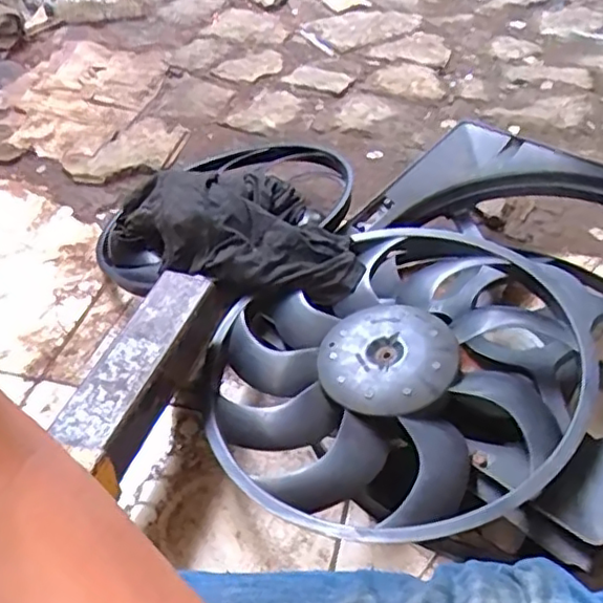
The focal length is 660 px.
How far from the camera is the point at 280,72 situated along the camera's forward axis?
4.657 ft

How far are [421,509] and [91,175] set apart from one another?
82.4 centimetres

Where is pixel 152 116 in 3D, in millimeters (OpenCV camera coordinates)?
(-289, -358, 1292)

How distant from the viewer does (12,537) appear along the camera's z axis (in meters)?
0.273

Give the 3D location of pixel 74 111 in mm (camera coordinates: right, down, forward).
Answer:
(-435, -365, 1278)

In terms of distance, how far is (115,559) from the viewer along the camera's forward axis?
0.284 m

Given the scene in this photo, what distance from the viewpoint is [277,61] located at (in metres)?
1.418

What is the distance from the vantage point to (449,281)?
989 mm

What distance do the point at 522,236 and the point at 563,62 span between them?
0.663 m

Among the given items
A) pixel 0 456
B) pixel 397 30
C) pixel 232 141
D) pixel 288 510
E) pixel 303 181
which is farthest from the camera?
pixel 397 30

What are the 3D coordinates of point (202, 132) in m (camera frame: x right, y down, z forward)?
(-0.185, -0.317, 1.252)

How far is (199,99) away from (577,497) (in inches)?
42.05

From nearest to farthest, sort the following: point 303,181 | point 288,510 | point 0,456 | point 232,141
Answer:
point 0,456, point 288,510, point 303,181, point 232,141

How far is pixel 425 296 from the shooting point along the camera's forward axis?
2.586 feet

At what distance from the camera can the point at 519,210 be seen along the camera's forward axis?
1.039m

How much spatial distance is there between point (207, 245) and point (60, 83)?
728 millimetres

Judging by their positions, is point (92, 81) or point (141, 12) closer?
point (92, 81)

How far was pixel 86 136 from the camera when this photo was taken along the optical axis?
47.15 inches

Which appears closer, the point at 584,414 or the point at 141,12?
the point at 584,414

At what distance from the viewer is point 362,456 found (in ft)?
2.131

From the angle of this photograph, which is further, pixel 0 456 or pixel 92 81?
pixel 92 81

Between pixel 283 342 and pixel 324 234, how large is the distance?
0.152 m

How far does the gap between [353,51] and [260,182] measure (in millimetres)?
714
